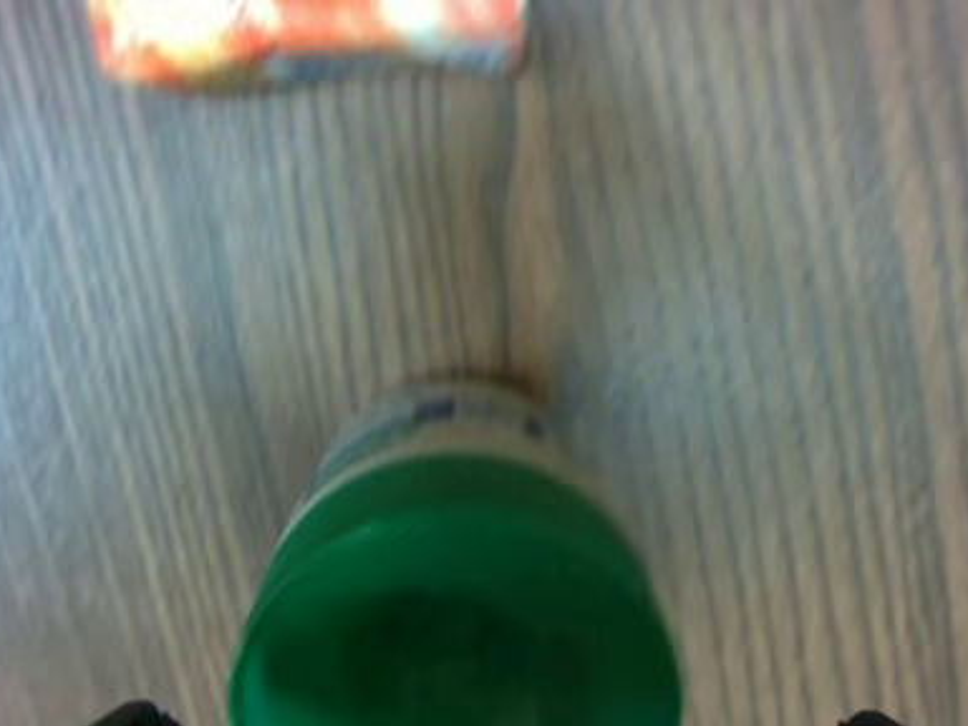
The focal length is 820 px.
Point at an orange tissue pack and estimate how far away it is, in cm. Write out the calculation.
Location: (170, 41)
Edges: (97, 44), (523, 44)
Apparent size = 523 - 97 = 426 px
Actual size: about 7.5 cm
Depth = focal length * actual size / apparent size = 820 * 7.5 / 426 = 14.4 cm
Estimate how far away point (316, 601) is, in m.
0.110
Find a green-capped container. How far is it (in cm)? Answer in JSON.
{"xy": [457, 697], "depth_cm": 11.4}
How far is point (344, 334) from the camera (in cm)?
18.3
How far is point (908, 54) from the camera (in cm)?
17.4
